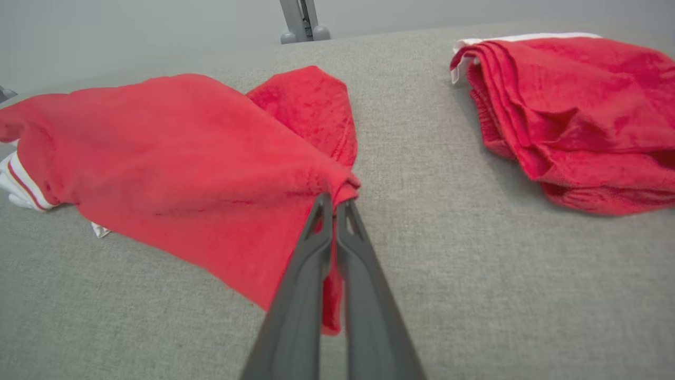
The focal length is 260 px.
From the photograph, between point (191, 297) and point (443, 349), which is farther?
point (191, 297)

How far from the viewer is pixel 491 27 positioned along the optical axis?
11.99 inches

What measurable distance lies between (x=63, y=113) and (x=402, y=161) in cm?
29.3

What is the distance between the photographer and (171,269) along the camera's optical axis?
17.4 cm

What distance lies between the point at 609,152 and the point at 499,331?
0.12m

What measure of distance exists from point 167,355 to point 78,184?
0.525 ft

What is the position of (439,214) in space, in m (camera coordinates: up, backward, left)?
(-0.017, -0.166, -0.066)

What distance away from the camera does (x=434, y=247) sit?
0.511ft

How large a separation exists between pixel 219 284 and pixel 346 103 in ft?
0.52

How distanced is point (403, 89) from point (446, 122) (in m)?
0.06

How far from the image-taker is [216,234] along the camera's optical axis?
16.4 cm

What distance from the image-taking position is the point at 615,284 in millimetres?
133

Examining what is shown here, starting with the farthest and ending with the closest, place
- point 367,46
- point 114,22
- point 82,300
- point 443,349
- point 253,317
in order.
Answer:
point 114,22, point 367,46, point 82,300, point 253,317, point 443,349

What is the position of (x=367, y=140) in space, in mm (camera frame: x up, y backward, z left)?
(37, -208, -25)

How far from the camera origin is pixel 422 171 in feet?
0.60

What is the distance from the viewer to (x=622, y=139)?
13.7 centimetres

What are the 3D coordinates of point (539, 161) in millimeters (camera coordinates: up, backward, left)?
(15, -146, -117)

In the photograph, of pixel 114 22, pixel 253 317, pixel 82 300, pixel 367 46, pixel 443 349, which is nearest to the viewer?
pixel 443 349

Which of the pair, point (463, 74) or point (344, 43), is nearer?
point (463, 74)

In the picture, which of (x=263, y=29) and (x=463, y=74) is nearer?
(x=463, y=74)

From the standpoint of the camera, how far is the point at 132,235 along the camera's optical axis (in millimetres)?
185

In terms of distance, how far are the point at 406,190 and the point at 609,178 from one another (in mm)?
109

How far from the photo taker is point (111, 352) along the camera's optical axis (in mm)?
154
